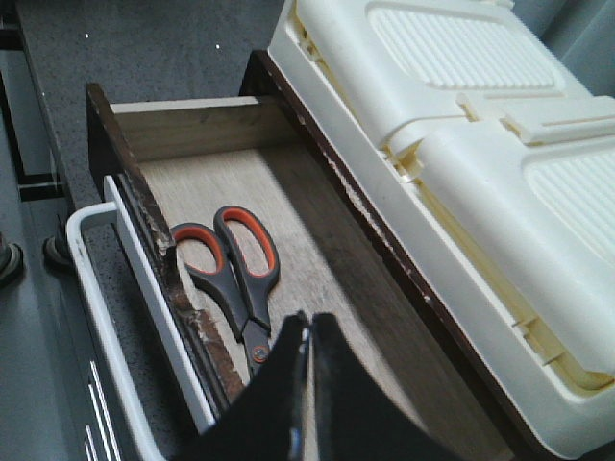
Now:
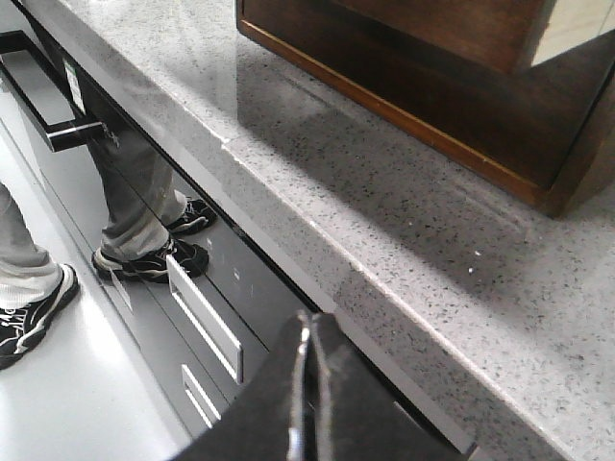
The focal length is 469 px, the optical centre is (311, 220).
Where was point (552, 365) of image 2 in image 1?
out of view
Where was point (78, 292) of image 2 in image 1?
[19, 278]
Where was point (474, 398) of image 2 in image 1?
out of view
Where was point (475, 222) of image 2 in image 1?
out of view
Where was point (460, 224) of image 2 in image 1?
out of view
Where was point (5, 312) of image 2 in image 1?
out of view
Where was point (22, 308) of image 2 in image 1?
out of view
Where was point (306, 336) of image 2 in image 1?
on the gripper
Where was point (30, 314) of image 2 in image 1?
out of view
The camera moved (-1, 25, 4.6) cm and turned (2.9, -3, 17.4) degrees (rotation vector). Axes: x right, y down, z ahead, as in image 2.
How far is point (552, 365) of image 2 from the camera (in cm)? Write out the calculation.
Match in image 1: out of view, so can't triangulate
Estimated depth ≈ 20.5 cm
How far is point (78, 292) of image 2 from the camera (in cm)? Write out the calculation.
Match in image 1: (19, 278)
Lens distortion: small
Without the rotation = (19, 278) rotated by (-2.9, 3, -17.4) degrees = (82, 380)
Parallax in y = 380 − 292 = 88 px
Pixels from centre = 380 − 220 = 160 px
Depth = (focal length × move down − pixels from centre × move ahead) ÷ parallax = (469 × 25 − 160 × 4.6) ÷ 88 = (11725 − 736) ÷ 88 = 10989 ÷ 88 = 124.9 cm
